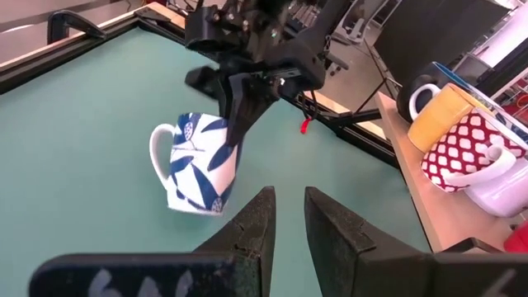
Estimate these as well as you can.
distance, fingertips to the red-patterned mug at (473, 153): 34.7 cm
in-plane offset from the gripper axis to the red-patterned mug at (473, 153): right 25.7 cm, then down 6.4 cm
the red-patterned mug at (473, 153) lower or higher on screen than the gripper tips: higher
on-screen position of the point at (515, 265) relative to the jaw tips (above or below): below
